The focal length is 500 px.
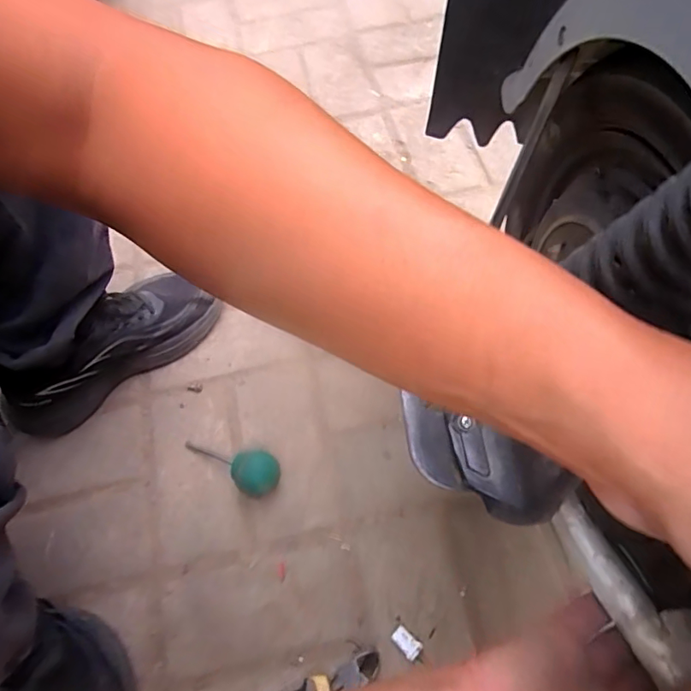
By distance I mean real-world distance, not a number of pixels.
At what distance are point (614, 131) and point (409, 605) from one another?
17.08 inches

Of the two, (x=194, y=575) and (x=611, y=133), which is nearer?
(x=611, y=133)

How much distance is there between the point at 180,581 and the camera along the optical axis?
506 millimetres

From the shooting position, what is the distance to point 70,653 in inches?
17.36

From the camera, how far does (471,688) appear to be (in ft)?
0.765

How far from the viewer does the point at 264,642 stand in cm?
47.7

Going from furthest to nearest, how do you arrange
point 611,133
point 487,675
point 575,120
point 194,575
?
point 194,575, point 575,120, point 611,133, point 487,675

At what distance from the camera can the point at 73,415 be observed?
56.5 cm

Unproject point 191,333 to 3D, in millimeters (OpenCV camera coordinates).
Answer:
(-186, -14, 602)

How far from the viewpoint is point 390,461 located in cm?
55.1

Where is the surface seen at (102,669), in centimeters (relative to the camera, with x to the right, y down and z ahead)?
(-21.5, 28.6, 44.2)

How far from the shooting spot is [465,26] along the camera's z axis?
1.302 ft

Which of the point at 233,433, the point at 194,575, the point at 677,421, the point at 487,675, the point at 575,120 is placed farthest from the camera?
the point at 233,433

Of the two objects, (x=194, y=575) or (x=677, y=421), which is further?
(x=194, y=575)

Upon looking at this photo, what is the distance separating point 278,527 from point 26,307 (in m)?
0.324

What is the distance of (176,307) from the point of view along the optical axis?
0.580 meters

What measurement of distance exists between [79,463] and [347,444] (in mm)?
310

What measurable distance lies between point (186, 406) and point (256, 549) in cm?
18.2

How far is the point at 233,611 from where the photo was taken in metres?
0.492

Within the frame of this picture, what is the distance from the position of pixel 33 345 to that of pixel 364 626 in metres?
0.415

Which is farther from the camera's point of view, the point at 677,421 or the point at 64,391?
the point at 64,391

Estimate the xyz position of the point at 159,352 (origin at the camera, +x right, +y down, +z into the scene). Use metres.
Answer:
(-0.222, 0.009, 0.596)

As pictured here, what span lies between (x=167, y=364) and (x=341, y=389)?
217 millimetres
